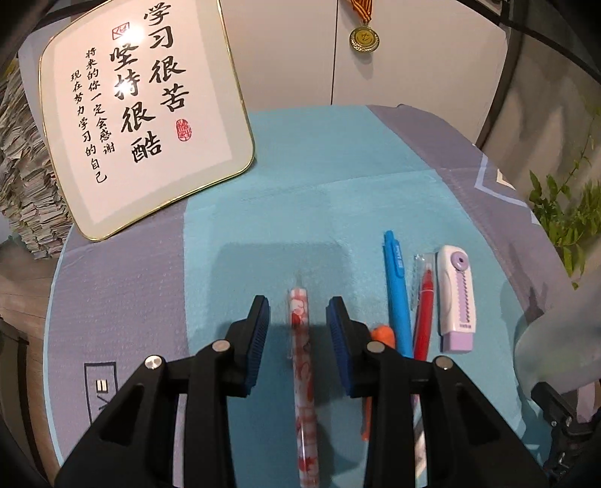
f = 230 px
depth to the white-and-purple eraser at pixel column 456, row 300 - 11.9 centimetres.
distance camera to the red-and-white patterned pen at pixel column 302, row 375 - 10.6 centimetres.
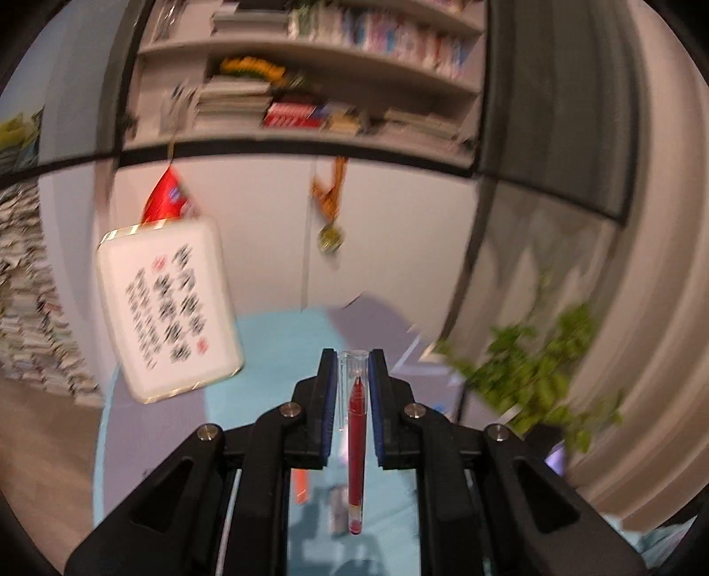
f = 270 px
depth to the red pen at pixel column 356, row 452 - 10.4 centimetres.
distance camera to the spot at pixel column 232, row 185 - 54.6 centimetres.
